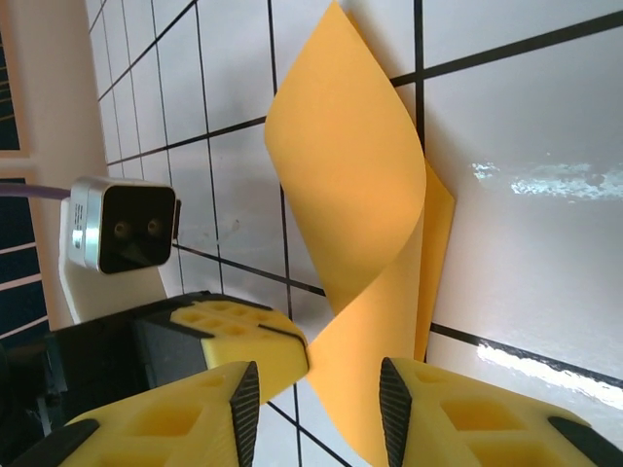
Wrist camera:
Q: Which is the closer of the two, point (495, 29) or point (142, 110)? Tell me briefly.
A: Point (495, 29), by the look of it.
Q: Which is the closer of the two, point (572, 279) or point (280, 219)? Tell me briefly.
A: Point (572, 279), by the look of it.
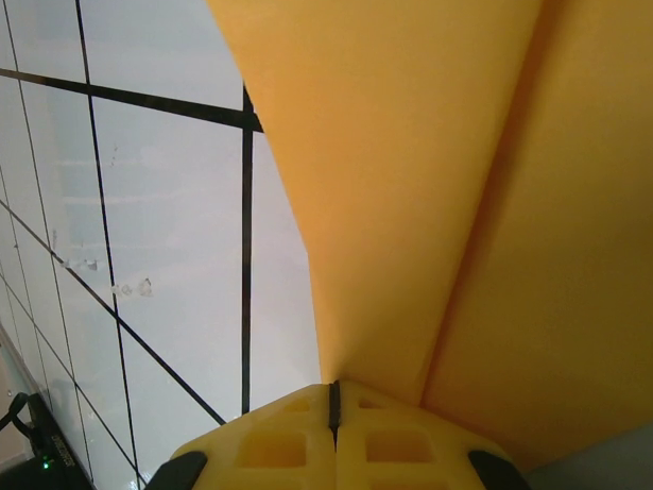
Q: Which is the closer of the two, point (118, 333) or point (109, 206)? Tell me briefly.
A: Point (109, 206), by the look of it.
Q: Which is the closer of the two, point (374, 313) or point (113, 237)? Tell me briefly.
A: Point (374, 313), by the look of it.
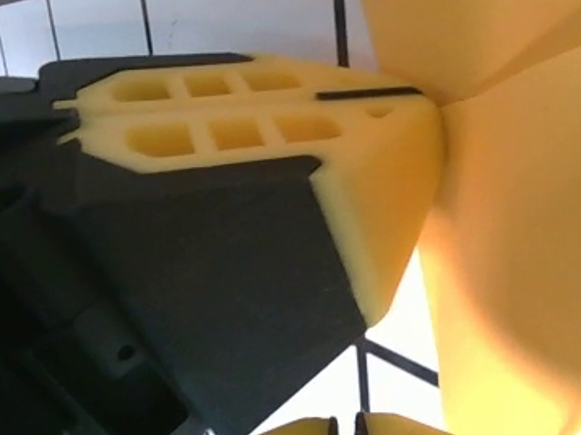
Q: Which is the closer of the two, point (437, 374) or point (189, 148)? Tell me briefly.
A: Point (189, 148), by the look of it.
